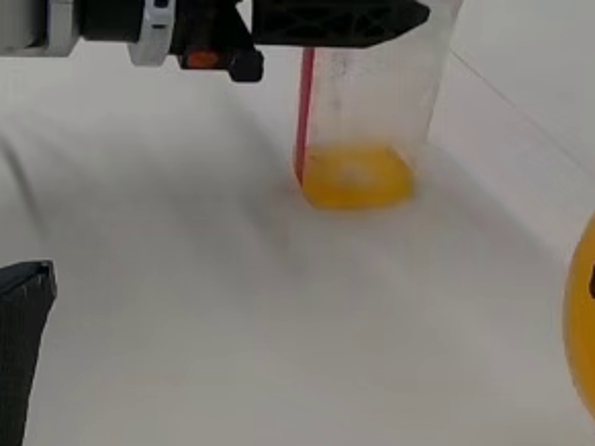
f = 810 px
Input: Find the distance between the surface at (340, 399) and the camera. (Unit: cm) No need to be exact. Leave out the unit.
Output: 30
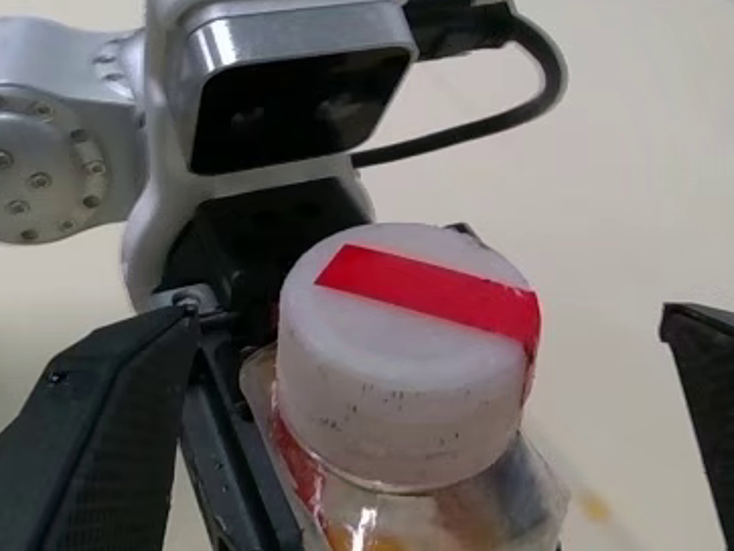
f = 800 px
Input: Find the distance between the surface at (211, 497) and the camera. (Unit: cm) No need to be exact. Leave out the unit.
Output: 13
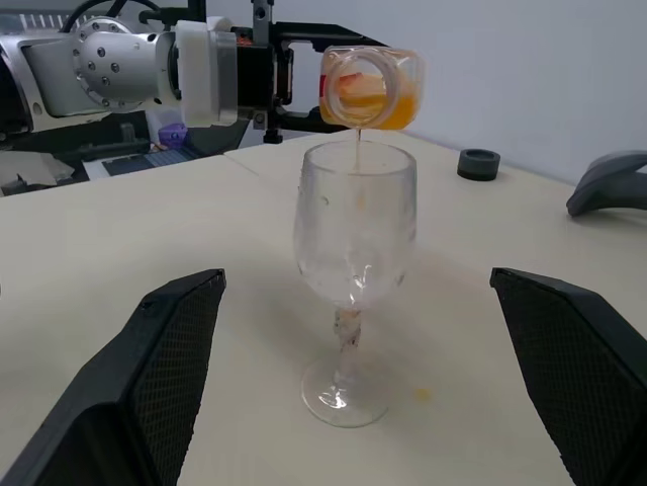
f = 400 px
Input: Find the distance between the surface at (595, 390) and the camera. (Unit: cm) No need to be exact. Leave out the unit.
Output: 6
